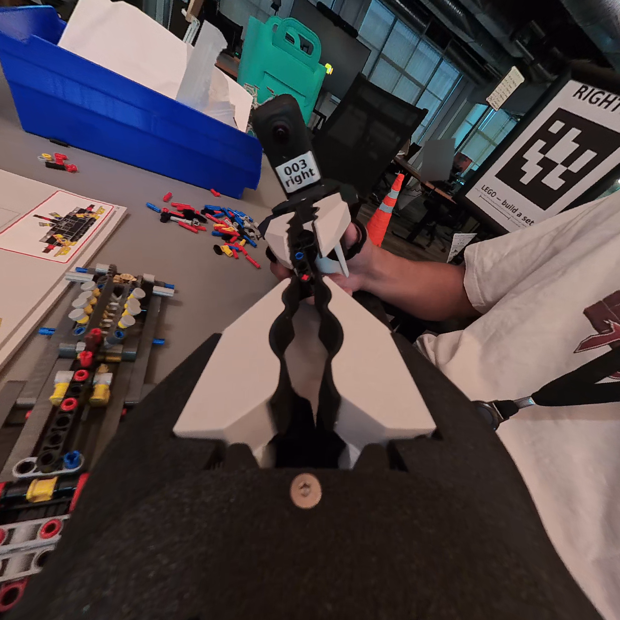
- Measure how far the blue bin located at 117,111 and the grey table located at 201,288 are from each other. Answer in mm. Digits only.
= 258
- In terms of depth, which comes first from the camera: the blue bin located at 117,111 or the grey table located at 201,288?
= grey table
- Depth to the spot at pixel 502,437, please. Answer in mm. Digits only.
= 267
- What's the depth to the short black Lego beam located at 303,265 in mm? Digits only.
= 151
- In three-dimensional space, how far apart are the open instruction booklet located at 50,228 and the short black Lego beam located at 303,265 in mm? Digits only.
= 246
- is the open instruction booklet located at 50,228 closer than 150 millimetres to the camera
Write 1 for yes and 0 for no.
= 0
